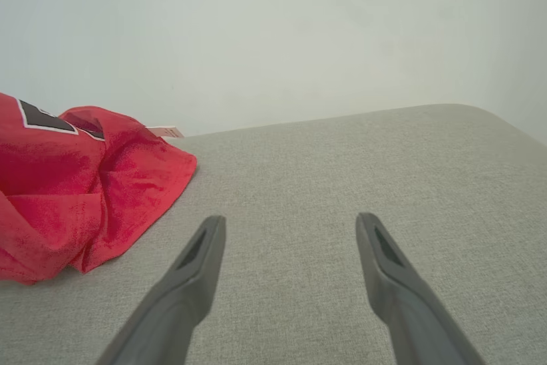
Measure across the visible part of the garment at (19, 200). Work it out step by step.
Real size ≈ 14.1 cm
Edges: (2, 280), (39, 108)
Size in pixels = sqrt((39 - 2)^2 + (280 - 108)^2) = 176 px
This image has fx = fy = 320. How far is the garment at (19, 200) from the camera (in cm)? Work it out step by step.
Depth = focal length * real size / size in pixels = 320 * 14.1 / 176 = 25.6 cm
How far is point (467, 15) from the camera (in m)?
0.577
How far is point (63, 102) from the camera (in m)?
0.604
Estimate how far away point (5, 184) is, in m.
0.240
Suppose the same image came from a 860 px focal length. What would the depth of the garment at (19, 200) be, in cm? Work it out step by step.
Depth = focal length * real size / size in pixels = 860 * 14.1 / 176 = 68.9 cm
